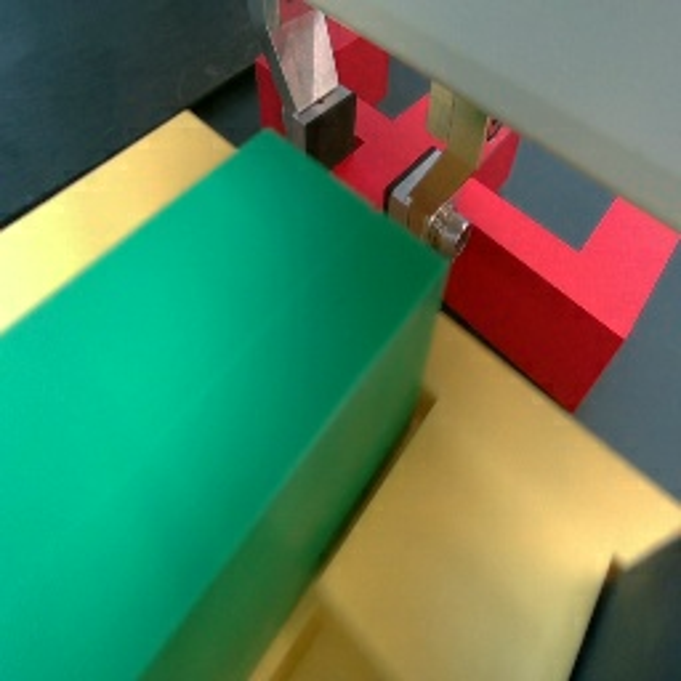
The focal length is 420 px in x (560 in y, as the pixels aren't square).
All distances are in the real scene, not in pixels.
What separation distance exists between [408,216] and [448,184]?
1.2 cm

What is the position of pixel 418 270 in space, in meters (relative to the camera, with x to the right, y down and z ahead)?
(0.012, -0.007, 0.056)

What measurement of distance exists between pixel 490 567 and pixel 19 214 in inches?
7.92

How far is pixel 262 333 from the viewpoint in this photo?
0.166 ft

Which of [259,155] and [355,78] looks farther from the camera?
[355,78]

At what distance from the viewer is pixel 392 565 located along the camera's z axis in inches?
2.52

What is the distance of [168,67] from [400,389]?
196mm

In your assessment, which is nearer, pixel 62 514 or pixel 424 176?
pixel 62 514

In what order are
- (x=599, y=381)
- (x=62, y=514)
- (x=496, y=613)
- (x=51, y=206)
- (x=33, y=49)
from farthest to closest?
(x=33, y=49) → (x=599, y=381) → (x=51, y=206) → (x=496, y=613) → (x=62, y=514)

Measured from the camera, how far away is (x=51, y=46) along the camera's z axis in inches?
6.93

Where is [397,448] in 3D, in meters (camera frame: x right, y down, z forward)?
(0.013, 0.015, 0.082)

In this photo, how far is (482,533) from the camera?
0.066m

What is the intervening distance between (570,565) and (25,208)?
0.690 ft

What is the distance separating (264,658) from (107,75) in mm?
199

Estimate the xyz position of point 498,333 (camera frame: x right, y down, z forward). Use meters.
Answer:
(0.055, -0.002, 0.139)

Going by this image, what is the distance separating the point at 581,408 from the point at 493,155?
0.079 meters

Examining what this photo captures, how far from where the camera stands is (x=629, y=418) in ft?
0.450

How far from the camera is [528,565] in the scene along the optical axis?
0.210 ft

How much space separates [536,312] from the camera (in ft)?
0.414

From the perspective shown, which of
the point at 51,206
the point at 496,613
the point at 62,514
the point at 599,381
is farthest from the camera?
the point at 599,381

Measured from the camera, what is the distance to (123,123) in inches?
7.53

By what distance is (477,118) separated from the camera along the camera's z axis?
9.3cm

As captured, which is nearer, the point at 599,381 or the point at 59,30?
the point at 599,381
